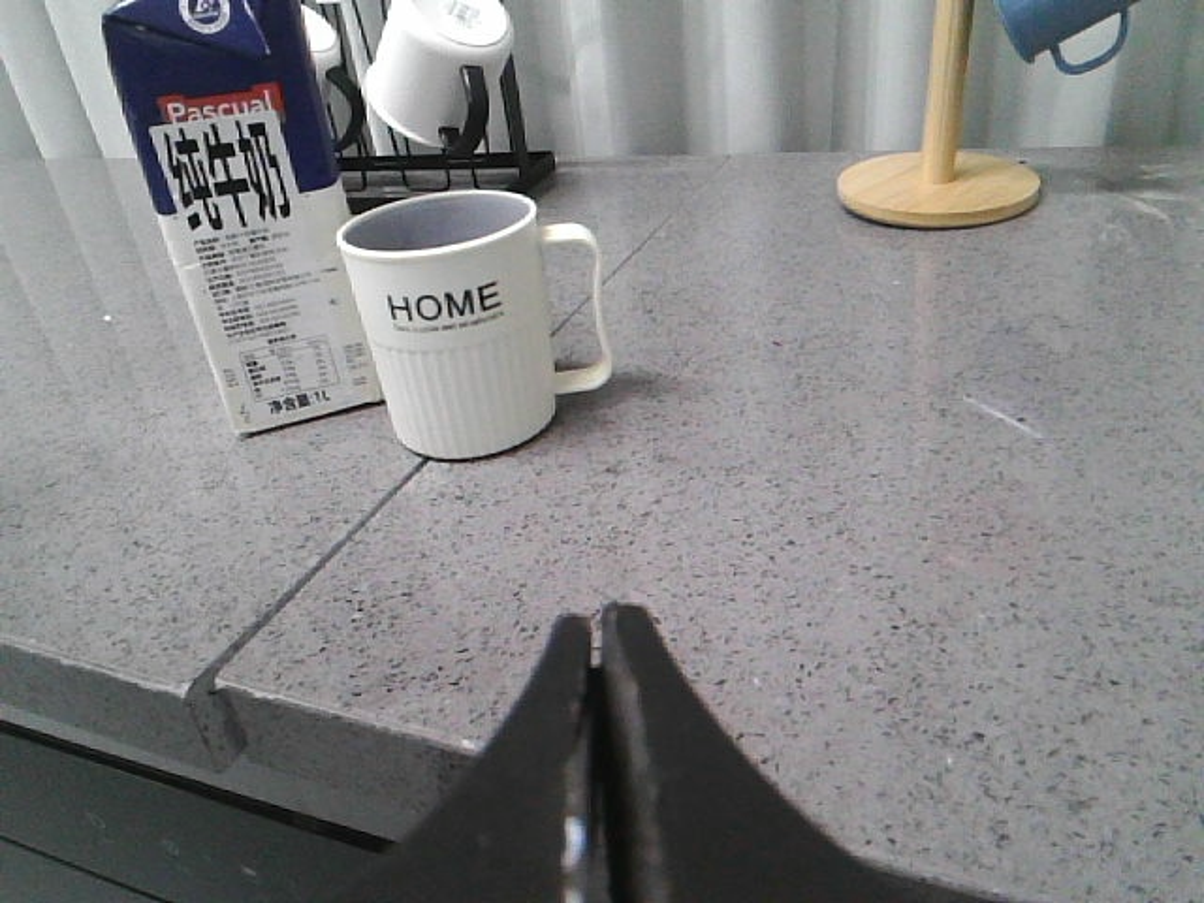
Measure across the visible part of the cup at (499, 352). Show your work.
Real size: about 11.6 cm
Edges: (451, 191), (526, 441)
Size in pixels = sqrt((526 - 451)^2 + (441 - 191)^2) = 261 px
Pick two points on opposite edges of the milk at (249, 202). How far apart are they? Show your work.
Real size: about 7.6 cm
Edges: (160, 224), (341, 180)
Size in pixels = sqrt((341 - 160)^2 + (224 - 180)^2) = 186 px
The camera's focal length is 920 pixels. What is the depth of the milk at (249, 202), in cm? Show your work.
Depth = focal length * real size / size in pixels = 920 * 7.6 / 186 = 37.6 cm
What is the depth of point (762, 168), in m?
0.744
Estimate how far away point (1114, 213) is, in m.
0.567
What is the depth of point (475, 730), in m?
0.268
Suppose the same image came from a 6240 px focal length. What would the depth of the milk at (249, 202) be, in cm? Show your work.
Depth = focal length * real size / size in pixels = 6240 * 7.6 / 186 = 255.0 cm
